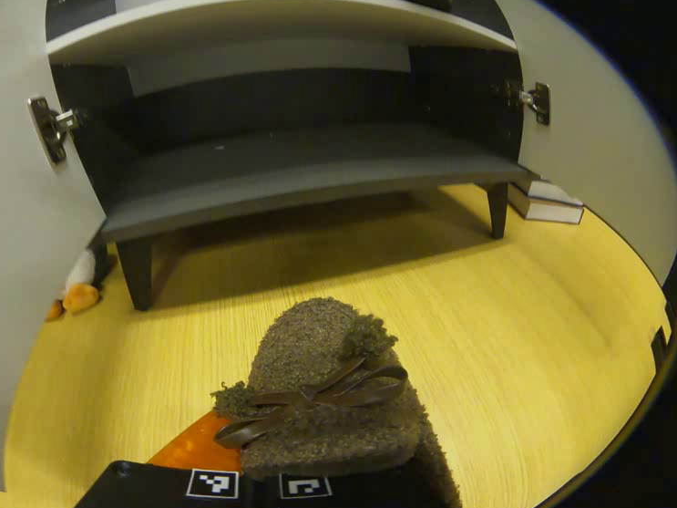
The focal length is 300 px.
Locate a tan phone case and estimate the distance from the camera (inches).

Not in the image.

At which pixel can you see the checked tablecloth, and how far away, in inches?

Checked tablecloth not visible.

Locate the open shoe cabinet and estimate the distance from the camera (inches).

(287, 166), 10.1 inches

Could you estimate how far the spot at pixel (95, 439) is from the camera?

About 5.1 inches.

